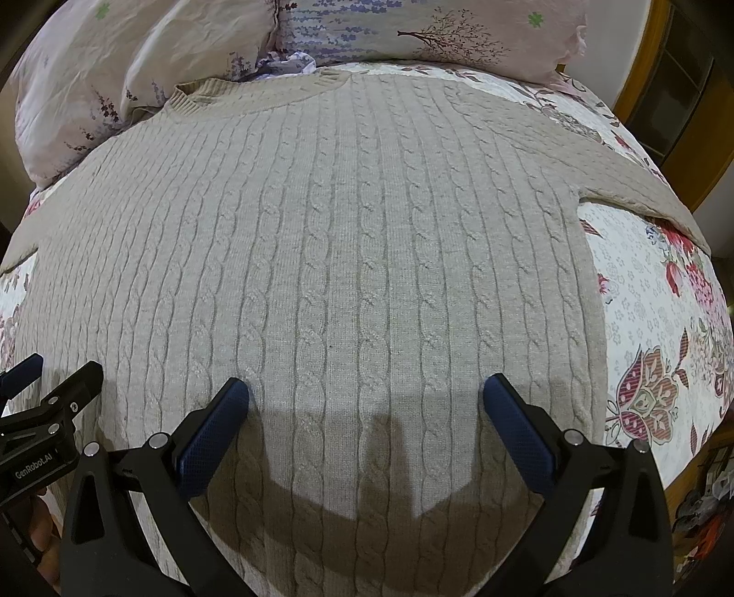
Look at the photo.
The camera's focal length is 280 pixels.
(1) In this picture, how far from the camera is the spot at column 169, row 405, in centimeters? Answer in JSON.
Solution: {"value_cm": 9.7}
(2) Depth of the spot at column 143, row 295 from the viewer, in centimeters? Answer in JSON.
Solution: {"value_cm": 11.9}
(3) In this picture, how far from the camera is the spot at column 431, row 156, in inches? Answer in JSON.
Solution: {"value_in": 6.0}
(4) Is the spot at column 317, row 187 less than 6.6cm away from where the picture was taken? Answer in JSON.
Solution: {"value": false}
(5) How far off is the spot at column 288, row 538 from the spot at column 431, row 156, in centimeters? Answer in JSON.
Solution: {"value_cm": 20.9}
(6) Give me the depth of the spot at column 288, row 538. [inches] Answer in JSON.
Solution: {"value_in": 3.1}
